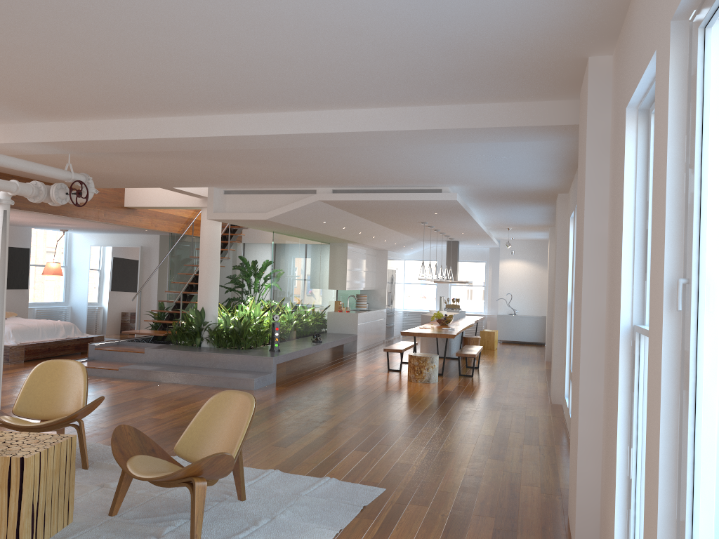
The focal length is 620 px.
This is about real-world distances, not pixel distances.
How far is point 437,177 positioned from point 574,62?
139 inches

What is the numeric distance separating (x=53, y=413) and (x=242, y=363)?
3946 mm

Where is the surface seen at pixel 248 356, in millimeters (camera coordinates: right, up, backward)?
(-1589, -1248, -8890)

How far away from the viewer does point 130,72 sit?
4048 millimetres

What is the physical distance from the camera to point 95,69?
4000 mm

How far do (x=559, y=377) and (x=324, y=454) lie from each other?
12.8 feet

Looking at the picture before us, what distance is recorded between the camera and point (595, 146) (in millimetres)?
3470

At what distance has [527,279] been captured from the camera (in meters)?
16.5

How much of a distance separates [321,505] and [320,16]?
2994 mm

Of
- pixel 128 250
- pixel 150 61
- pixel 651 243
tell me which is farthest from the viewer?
pixel 128 250

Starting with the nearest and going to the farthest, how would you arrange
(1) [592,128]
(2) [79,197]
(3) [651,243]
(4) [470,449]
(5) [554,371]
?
1. (3) [651,243]
2. (1) [592,128]
3. (4) [470,449]
4. (2) [79,197]
5. (5) [554,371]

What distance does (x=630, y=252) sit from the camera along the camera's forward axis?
9.31ft

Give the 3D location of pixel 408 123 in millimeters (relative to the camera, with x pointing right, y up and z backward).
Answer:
(362, 1080, -4616)

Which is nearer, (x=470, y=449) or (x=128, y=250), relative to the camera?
(x=470, y=449)

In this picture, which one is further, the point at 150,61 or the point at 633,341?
the point at 150,61

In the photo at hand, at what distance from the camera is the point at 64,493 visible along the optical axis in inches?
142

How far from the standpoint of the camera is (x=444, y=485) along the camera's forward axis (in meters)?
4.62

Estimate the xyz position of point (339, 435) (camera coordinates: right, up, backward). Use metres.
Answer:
(-0.19, -1.60, -5.99)

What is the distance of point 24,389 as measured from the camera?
5059mm

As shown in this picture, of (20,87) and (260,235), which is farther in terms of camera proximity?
(260,235)

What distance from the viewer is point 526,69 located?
3.72m

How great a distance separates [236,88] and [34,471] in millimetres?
2676

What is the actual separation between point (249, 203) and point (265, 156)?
2.37 m
